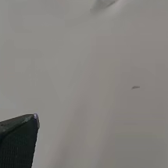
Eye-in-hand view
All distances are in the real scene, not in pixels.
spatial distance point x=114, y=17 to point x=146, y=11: 3 cm
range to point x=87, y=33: 27 cm
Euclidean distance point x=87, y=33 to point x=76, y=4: 5 cm
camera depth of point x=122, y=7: 29 cm
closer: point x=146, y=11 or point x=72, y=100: Point x=72, y=100
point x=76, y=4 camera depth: 30 cm
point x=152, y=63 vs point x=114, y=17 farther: Point x=114, y=17
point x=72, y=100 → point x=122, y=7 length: 12 cm
